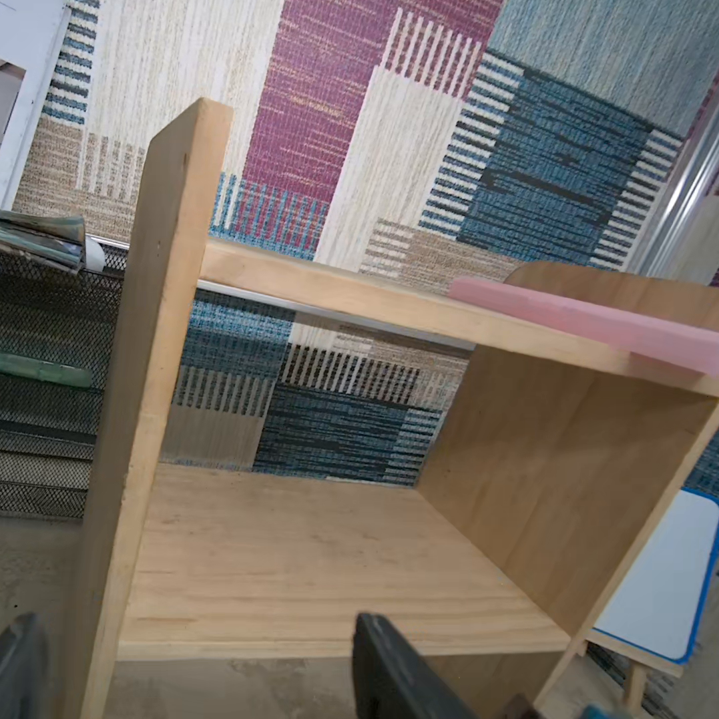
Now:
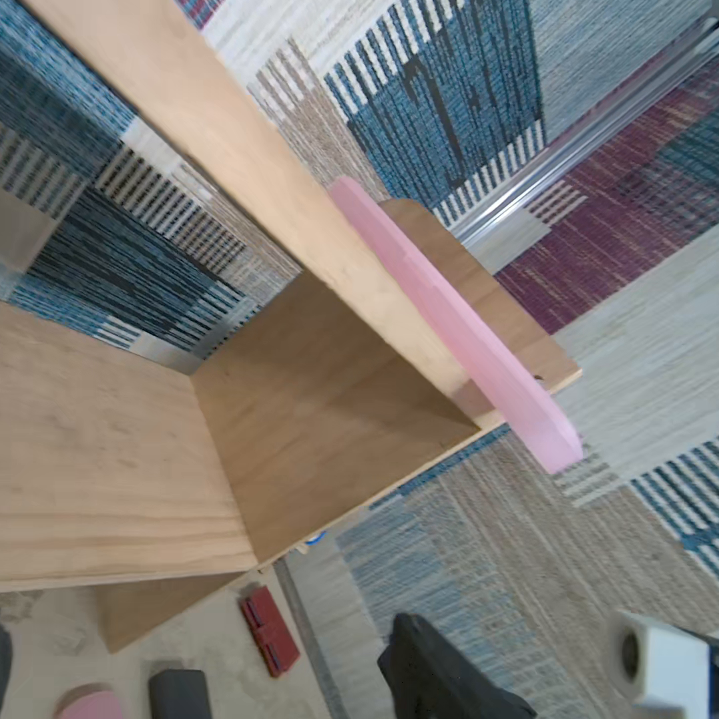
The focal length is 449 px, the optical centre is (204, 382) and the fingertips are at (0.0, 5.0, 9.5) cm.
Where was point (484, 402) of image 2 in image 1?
[677, 368]
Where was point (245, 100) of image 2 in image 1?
[360, 276]
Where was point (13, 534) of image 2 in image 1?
[320, 611]
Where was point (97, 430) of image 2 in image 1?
[352, 540]
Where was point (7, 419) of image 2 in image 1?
[285, 541]
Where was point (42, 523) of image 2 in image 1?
[337, 604]
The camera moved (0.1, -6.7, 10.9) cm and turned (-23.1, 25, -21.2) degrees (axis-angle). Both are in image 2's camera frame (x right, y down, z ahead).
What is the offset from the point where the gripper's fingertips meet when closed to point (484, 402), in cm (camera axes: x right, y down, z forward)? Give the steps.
Match in image 1: (677, 368)
Lens distortion: small
With the camera's turn undone = (677, 368) rotated by (23.1, -25, 21.2) degrees = (398, 312)
Disparity in y = 312 − 402 = -90 px
Pixels from centre = 312 − 382 = -70 px
Depth = (focal length × move down − pixels from centre × move ahead) / disparity = (449 × (-6.7) − (-70) × 10.9) / (-90) = (-3008.3 − (-763)) / (-90) = -2245.3 / (-90) = 24.9 cm
Right of the camera = (x − centre x) × depth / focal length = (484 − 204) × 24.9 / 449 = 15.5 cm
Down from the camera = (y − centre y) × depth / focal length = (402 − 382) × 24.9 / 449 = 1.1 cm
Offset = (right, down, depth) − fingertips = (15.5, 1.1, 24.9) − (0.0, 5.0, 9.5) = (15.5, -3.9, 15.4) cm
Between the fingers? no
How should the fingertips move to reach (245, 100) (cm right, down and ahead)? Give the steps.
Match in image 1: (360, 276)
Lens distortion: small, but non-square pixels can throw off triangulation
Depth ≈ 8.7 cm
Right of the camera ≈ 0.8 cm
Down from the camera ≈ -5.1 cm
Offset = (right, down, depth) − fingertips = (0.8, -5.1, 8.7) − (0.0, 5.0, 9.5) = (0.8, -10.1, -0.8) cm
Between the fingers? no
